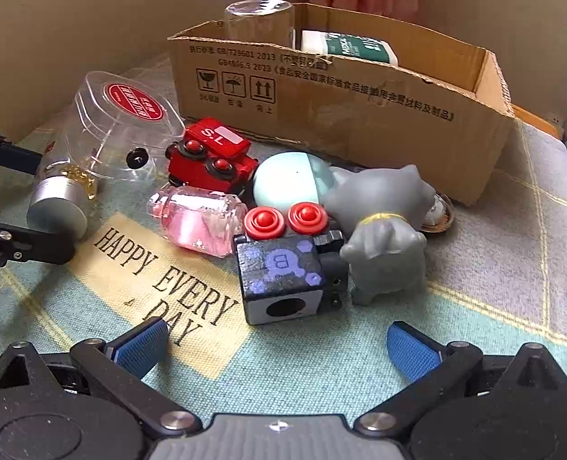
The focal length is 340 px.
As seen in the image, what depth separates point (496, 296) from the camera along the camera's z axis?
0.165 m

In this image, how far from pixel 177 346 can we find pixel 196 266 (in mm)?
46

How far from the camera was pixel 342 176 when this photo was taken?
17.7 centimetres

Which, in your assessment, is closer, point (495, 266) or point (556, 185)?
point (495, 266)

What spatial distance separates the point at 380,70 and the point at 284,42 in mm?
78

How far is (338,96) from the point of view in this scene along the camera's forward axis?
0.200m

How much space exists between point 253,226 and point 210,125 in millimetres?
91

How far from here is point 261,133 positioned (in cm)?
25.0

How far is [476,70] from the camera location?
0.329 meters

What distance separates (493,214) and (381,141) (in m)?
0.100

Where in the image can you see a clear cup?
(258, 21)

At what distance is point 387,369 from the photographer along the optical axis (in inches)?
5.43

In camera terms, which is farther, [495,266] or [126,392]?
[495,266]

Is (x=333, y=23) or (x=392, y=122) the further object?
(x=333, y=23)

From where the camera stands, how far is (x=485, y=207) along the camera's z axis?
215mm

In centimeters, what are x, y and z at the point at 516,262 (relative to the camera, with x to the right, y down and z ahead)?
(15.0, 1.9, 18.0)

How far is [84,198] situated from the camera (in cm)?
17.6

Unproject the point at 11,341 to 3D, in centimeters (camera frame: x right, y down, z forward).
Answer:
(-14.8, 5.8, 13.2)
